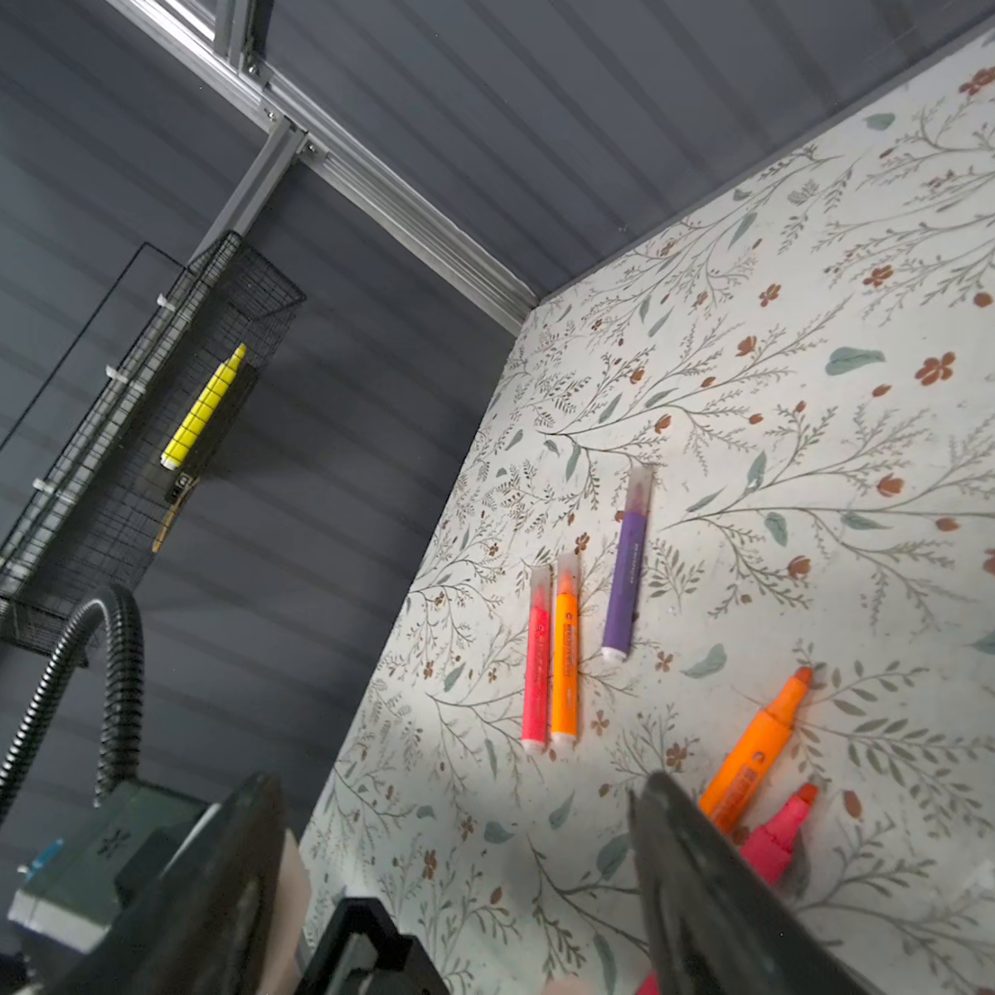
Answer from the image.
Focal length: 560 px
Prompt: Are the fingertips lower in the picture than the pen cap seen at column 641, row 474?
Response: yes

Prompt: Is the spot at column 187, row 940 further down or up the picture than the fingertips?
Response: down

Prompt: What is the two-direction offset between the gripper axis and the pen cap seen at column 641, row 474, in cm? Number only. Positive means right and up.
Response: +12.4, -8.2

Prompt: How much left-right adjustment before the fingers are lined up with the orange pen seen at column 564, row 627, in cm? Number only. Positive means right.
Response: +6.6

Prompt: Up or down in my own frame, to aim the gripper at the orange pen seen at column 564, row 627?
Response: down

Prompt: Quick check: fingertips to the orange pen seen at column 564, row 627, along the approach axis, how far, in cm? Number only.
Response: 24.5

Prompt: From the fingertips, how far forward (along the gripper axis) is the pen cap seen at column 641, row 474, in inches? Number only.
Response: 11.9

